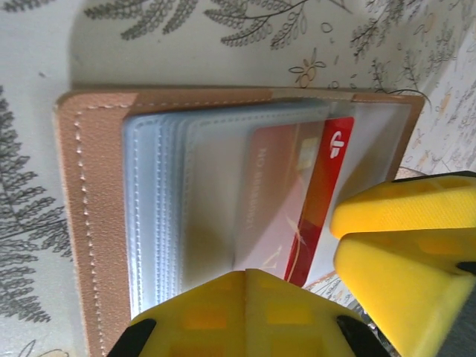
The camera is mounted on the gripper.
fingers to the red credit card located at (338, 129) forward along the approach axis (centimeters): 3.5
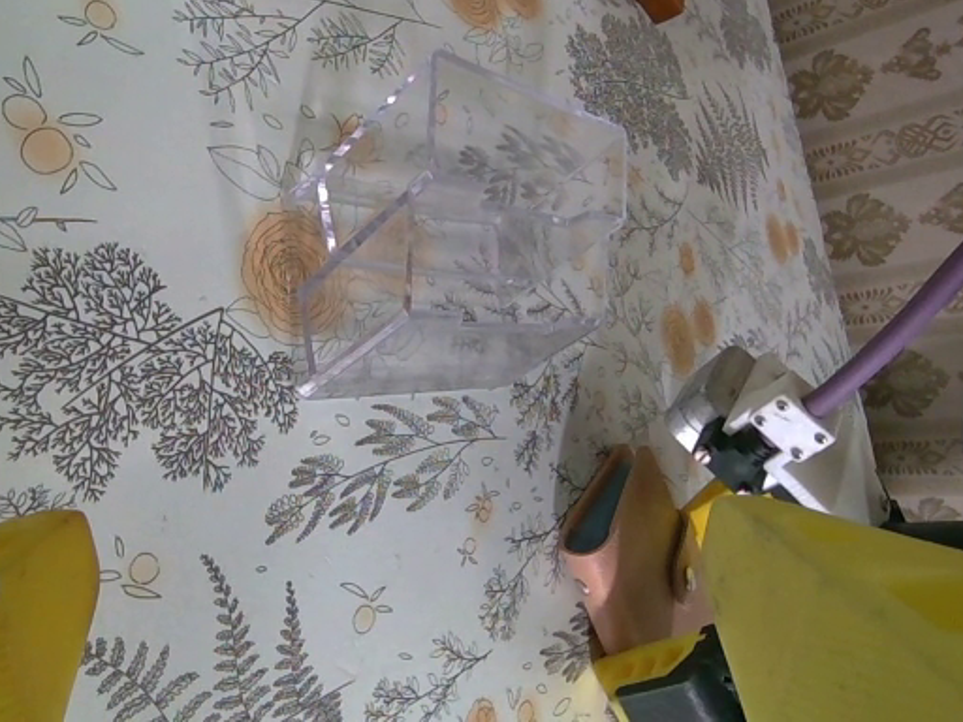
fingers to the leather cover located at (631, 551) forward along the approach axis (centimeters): 14.0
